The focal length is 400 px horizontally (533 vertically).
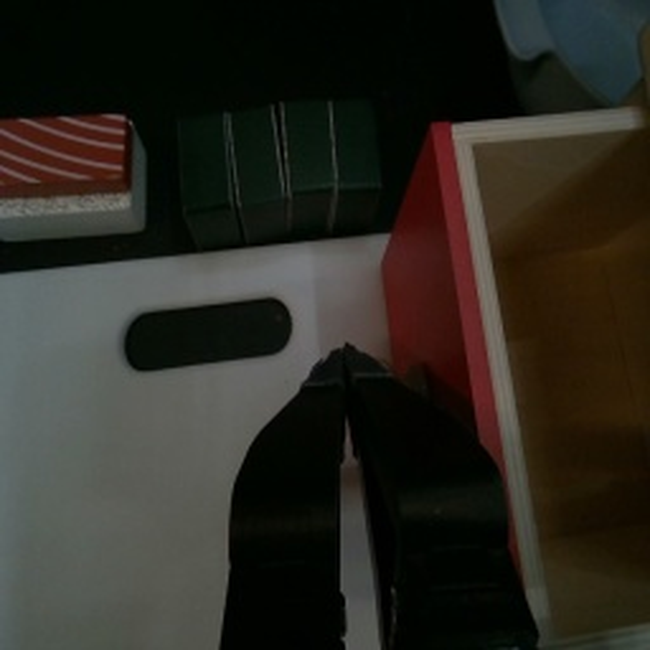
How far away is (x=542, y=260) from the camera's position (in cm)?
22.6

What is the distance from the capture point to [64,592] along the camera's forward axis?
18.6 centimetres

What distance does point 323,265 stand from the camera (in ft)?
0.729

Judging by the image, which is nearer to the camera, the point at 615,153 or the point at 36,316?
the point at 615,153

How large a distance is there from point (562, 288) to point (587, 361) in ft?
0.109

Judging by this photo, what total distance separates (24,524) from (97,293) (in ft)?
0.299

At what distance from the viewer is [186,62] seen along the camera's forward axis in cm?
24.5

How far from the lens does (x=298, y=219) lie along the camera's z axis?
0.205 meters

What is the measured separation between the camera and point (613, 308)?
223 millimetres

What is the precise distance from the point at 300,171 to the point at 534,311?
14.2 cm

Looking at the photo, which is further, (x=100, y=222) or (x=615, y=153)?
(x=100, y=222)

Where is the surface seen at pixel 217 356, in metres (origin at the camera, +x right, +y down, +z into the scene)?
(-0.056, 0.012, 0.211)

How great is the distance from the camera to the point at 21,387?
0.202 meters

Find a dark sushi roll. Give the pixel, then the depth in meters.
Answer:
(308, 151), 0.193 meters

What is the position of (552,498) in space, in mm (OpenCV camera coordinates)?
(120, 68, 206)

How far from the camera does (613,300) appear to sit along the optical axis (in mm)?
223

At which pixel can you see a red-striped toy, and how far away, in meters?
(67, 166), 0.193 meters

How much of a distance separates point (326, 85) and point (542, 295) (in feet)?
0.523
